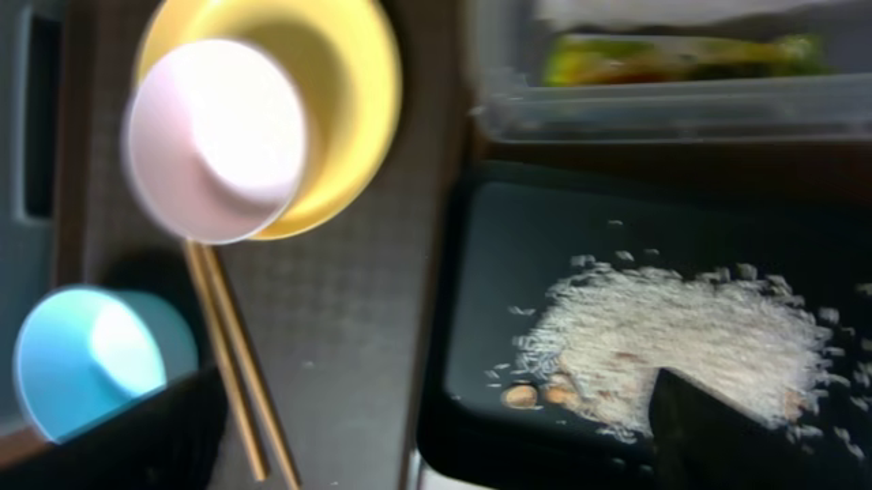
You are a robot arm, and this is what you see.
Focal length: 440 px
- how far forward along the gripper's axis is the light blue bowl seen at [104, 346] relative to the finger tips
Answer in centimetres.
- 20.0 cm
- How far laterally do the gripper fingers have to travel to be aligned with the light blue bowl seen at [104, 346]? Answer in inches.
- left 10.0 in
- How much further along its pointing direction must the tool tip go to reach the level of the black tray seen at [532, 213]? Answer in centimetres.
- 18.4 cm
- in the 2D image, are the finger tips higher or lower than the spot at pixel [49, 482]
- higher
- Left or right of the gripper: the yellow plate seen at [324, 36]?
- left
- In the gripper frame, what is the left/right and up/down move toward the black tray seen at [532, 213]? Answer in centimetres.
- right 6.0 cm, down 2.5 cm
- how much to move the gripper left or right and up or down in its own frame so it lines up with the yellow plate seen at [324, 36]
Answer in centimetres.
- left 7.2 cm, up 7.5 cm
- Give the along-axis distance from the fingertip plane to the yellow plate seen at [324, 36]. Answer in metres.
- 0.245 m
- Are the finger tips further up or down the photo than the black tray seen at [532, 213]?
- down
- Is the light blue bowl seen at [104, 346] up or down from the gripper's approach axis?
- down
